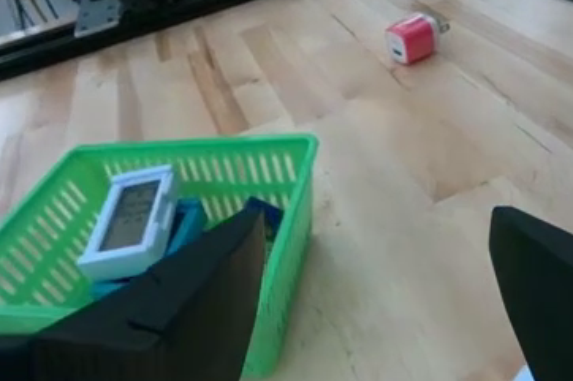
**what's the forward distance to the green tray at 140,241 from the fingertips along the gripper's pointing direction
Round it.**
approximately 11 cm

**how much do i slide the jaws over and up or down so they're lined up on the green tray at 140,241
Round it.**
left by 10 cm; down by 7 cm

